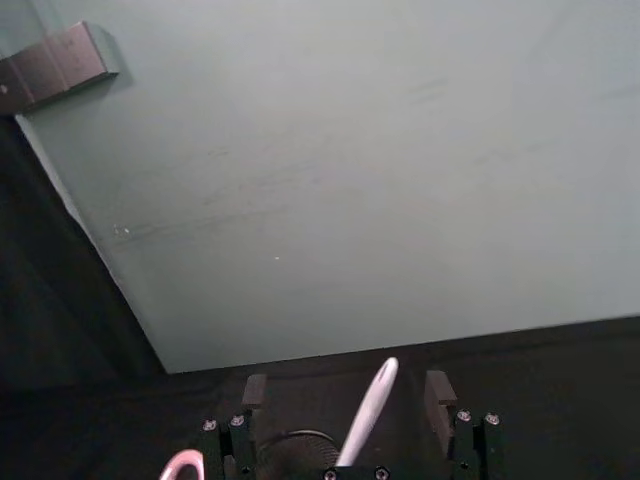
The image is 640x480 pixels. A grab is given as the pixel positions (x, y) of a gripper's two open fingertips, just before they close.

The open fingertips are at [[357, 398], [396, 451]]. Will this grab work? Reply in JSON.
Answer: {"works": true}

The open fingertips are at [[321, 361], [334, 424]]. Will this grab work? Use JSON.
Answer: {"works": false, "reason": "misses"}

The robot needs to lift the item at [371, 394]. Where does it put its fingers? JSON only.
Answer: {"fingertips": [[350, 394], [399, 461]]}

